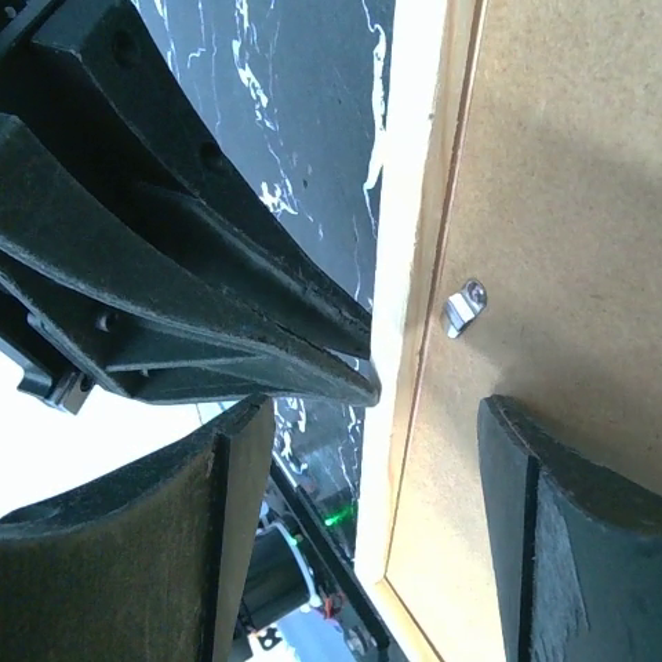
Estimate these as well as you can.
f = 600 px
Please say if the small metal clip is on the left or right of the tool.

Right.

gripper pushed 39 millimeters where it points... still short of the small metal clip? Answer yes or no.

No.

